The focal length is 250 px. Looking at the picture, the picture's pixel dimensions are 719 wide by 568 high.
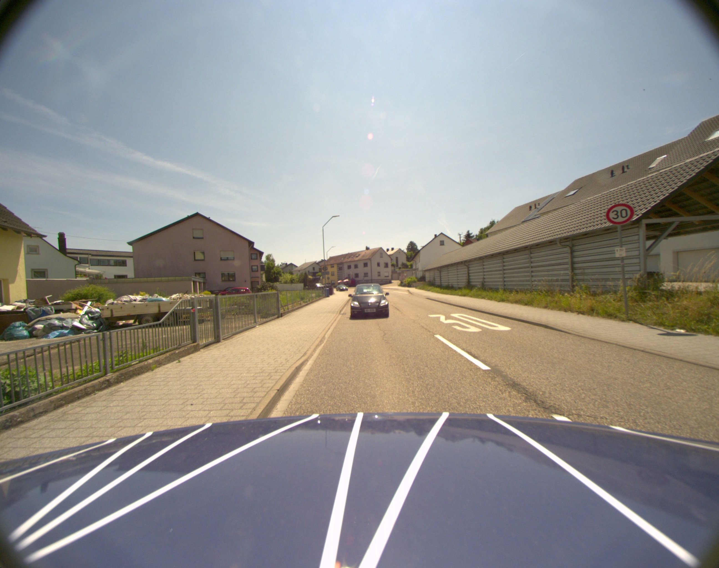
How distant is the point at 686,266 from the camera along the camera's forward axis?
17.8 m

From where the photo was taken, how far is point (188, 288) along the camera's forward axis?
79.4 feet

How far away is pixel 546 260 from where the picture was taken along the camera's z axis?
490 inches

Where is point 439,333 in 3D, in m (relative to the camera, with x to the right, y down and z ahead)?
(2.46, 1.45, 7.88)

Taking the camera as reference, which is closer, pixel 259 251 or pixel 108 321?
pixel 108 321

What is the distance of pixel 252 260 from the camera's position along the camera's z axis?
129 ft

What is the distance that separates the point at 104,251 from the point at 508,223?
7761 centimetres

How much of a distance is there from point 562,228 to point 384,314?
9195 millimetres

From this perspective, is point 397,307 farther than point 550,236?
Yes

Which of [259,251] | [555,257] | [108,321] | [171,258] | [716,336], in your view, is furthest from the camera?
[259,251]

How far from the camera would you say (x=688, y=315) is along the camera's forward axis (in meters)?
6.01

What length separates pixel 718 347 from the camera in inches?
193

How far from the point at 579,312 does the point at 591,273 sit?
2.41m

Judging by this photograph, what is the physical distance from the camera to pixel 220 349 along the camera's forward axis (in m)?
6.72

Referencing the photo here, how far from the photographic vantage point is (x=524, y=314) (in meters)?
9.59

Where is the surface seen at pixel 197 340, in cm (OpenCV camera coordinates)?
(-391, 129, 603)

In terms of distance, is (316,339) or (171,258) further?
(171,258)

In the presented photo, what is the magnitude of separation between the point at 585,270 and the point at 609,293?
1368mm

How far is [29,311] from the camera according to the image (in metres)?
9.50

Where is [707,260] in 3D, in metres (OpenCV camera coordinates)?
(23.17, -1.75, 16.88)

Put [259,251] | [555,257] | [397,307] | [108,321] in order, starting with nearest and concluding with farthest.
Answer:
[108,321] → [555,257] → [397,307] → [259,251]

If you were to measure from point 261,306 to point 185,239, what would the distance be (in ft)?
96.3

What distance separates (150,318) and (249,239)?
1036 inches
